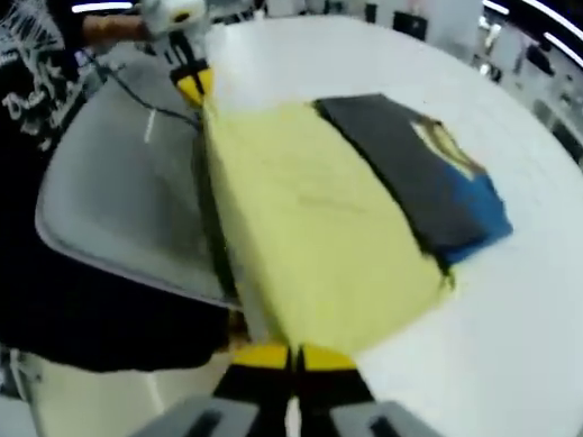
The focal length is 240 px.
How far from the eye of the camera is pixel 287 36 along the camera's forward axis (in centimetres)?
74.7

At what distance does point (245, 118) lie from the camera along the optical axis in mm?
346

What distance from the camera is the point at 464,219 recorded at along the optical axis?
22.3 cm

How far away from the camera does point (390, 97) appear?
39.7 centimetres

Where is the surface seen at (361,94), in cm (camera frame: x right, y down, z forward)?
(13.0, -23.3, 38.7)

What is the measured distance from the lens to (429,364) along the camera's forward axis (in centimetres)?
14.6

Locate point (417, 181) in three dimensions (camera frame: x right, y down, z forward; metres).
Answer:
(0.152, -0.047, 0.256)

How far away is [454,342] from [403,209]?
14.6 centimetres

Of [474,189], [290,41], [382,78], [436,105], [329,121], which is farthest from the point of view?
[290,41]

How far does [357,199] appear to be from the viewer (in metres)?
0.236

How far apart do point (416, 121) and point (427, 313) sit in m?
0.311

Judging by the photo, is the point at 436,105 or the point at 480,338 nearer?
the point at 480,338

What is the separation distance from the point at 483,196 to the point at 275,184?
27.7cm

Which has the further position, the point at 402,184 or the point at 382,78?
the point at 382,78

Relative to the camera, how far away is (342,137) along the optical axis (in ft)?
1.002

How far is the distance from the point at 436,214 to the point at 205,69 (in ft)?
1.148

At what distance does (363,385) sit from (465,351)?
0.168 meters

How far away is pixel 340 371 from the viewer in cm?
7.8

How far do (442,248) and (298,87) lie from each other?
0.384 m

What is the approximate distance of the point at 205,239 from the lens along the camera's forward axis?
0.228m

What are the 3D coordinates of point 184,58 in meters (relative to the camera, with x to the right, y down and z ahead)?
(-0.153, -0.235, 0.261)

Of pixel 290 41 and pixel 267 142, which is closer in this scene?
pixel 267 142

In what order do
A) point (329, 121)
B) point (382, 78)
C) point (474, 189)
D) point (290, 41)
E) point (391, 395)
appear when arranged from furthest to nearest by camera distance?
point (290, 41)
point (382, 78)
point (329, 121)
point (474, 189)
point (391, 395)
